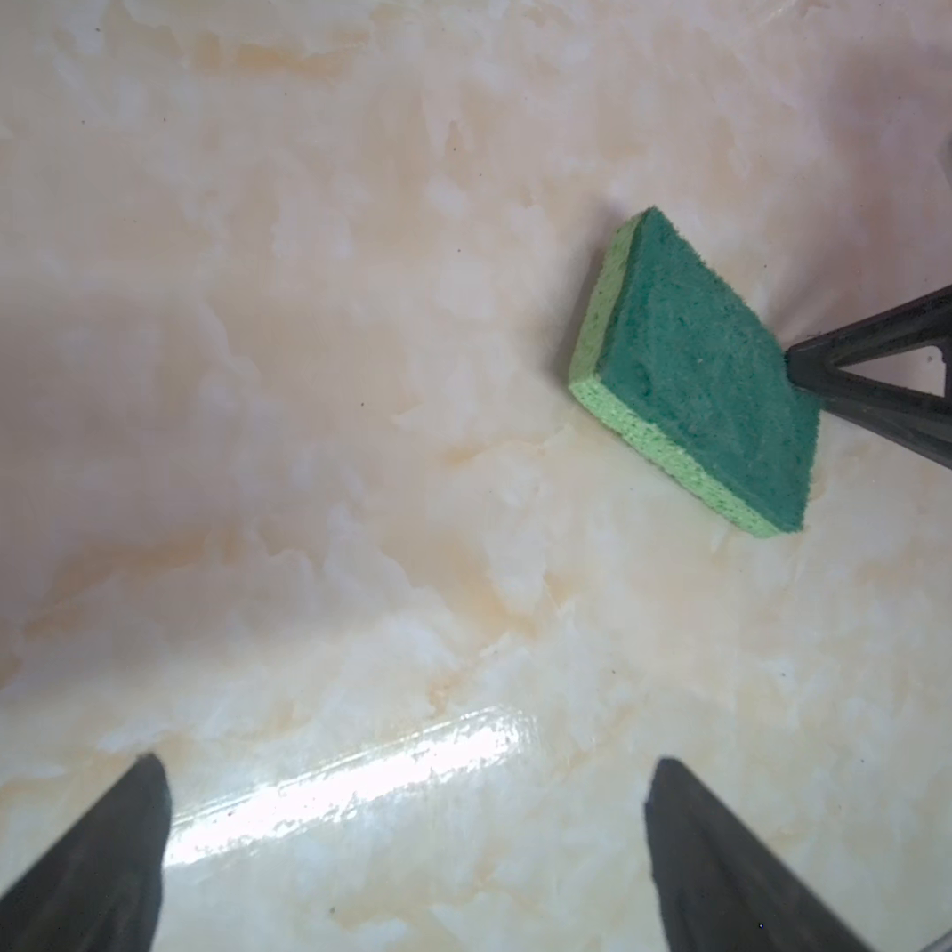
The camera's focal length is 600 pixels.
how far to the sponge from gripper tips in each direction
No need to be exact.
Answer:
Right: 0.11 m, up: 0.01 m, forward: 0.15 m
